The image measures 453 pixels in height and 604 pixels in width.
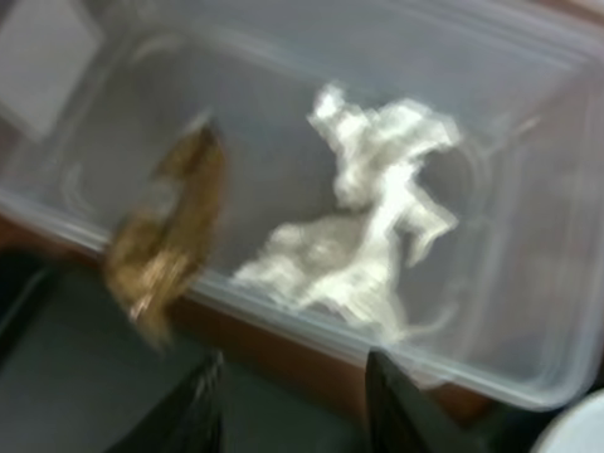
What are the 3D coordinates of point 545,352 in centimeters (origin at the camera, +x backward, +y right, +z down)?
(-28.5, 17.1, 8.9)

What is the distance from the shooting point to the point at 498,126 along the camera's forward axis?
344mm

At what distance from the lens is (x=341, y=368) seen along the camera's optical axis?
26.9cm

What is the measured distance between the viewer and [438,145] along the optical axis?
33.0 cm

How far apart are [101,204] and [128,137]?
55 millimetres

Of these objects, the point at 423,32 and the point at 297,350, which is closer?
the point at 297,350

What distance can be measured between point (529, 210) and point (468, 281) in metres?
0.081

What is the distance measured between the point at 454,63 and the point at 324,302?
0.803 ft

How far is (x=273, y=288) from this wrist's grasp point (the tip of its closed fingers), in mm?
171

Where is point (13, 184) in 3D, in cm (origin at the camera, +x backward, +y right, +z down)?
(-28.1, -20.1, -2.9)

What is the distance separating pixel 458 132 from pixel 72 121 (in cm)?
30.3

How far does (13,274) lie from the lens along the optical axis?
264 mm

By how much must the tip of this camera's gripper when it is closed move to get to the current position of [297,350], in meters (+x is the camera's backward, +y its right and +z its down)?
(-0.174, -0.001, 0.048)

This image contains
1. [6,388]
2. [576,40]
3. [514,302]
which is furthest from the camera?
[576,40]

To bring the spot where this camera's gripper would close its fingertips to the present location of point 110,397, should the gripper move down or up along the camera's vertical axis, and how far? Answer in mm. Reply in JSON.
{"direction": "down", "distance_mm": 71}

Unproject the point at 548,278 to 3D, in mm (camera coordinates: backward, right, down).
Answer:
(-306, 185, 39)

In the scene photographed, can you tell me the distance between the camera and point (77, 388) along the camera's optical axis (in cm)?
24.9

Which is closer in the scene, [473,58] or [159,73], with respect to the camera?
[159,73]

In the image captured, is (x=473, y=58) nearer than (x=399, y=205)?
No

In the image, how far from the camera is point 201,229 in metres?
0.258

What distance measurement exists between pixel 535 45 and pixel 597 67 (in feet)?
0.187

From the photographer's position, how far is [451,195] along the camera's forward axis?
318 millimetres

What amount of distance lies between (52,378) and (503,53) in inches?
17.17

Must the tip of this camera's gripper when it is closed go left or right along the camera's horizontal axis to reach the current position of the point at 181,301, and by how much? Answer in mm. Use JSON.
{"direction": "left", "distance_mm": 78}

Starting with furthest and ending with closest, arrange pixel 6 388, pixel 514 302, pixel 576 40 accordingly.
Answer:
1. pixel 576 40
2. pixel 514 302
3. pixel 6 388

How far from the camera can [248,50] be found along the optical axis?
330 mm

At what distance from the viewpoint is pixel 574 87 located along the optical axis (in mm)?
366
